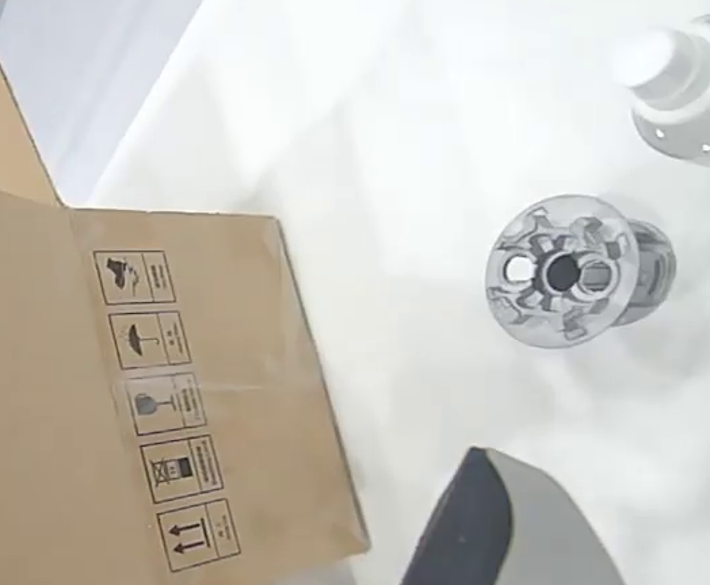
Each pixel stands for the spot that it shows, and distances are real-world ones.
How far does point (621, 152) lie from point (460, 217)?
0.271ft

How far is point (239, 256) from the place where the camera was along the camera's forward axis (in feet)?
1.409

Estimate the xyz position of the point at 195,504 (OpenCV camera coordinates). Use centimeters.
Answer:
(-8.1, 11.4, 33.2)

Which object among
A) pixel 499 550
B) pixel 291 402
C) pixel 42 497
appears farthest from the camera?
pixel 291 402

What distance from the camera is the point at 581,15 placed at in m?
0.356

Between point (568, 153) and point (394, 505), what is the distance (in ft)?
0.721

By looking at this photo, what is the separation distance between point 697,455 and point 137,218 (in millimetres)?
299

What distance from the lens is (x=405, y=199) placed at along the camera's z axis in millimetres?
420

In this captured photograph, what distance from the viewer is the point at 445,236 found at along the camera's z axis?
0.404 m

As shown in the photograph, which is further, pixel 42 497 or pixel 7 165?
pixel 7 165

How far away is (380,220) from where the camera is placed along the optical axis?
433 mm

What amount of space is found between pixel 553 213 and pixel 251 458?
0.644ft

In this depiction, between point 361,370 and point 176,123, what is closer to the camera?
point 361,370

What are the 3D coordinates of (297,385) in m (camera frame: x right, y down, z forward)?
(-0.035, 0.061, 0.422)

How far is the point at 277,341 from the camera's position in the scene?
1.393 ft

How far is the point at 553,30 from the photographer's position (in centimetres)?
36.5

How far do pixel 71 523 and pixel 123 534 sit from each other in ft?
0.108

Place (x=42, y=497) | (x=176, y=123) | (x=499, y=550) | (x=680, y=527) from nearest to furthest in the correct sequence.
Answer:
(x=499, y=550), (x=42, y=497), (x=680, y=527), (x=176, y=123)

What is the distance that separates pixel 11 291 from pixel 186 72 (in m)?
0.331

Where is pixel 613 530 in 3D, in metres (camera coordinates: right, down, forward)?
(0.121, 0.115, 0.339)

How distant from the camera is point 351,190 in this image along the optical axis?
44.6cm

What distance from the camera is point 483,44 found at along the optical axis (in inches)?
15.30
